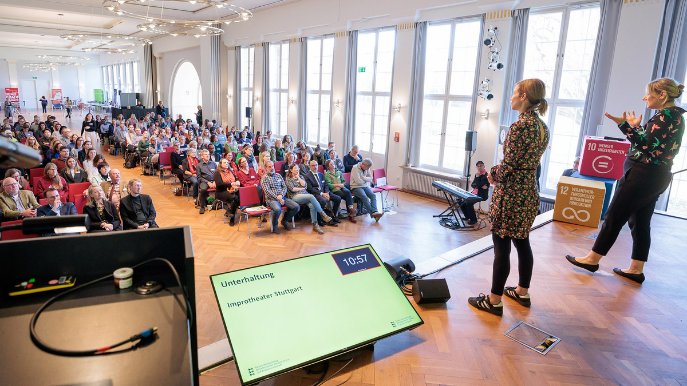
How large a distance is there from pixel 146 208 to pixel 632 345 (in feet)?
17.9

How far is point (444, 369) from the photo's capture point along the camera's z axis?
2424 mm

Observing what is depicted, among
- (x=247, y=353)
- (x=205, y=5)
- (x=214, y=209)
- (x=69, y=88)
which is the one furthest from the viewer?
(x=69, y=88)

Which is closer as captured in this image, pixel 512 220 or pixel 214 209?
pixel 512 220

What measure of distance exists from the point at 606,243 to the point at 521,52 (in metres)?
5.55

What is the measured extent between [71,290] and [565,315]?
3.12 m

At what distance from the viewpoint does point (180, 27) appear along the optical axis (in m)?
16.8

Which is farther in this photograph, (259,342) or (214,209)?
(214,209)

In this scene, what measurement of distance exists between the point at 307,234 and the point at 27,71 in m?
36.4

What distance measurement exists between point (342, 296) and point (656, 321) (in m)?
2.36

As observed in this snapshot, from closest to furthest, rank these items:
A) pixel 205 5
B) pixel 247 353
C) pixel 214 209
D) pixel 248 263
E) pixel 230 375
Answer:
pixel 247 353 → pixel 230 375 → pixel 248 263 → pixel 214 209 → pixel 205 5

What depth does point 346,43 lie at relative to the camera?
36.2 ft

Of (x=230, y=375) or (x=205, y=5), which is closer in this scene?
(x=230, y=375)

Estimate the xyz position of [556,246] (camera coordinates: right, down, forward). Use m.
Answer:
(2.29, 0.58, 4.27)

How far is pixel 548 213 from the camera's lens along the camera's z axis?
5477mm

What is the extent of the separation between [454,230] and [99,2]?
1296cm

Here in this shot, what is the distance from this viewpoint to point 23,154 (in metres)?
0.84

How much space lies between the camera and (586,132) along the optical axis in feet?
22.8

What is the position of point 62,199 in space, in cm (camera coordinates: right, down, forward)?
(-415, 10, 584)

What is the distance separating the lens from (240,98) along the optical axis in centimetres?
1614

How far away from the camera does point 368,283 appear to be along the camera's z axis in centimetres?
260

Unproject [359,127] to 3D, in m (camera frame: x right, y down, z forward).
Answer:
(0.46, -1.89, 11.47)

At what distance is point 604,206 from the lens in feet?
17.4
